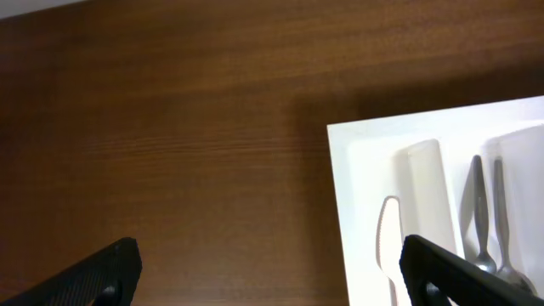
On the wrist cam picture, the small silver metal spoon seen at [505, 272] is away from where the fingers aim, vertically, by 14.1 cm down.
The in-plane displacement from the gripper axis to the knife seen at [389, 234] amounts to 11.9 cm to the right and 12.5 cm down.
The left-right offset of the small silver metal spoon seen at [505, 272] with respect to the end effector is 21.9 cm to the right.
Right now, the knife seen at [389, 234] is 22.5 cm from the gripper tips.
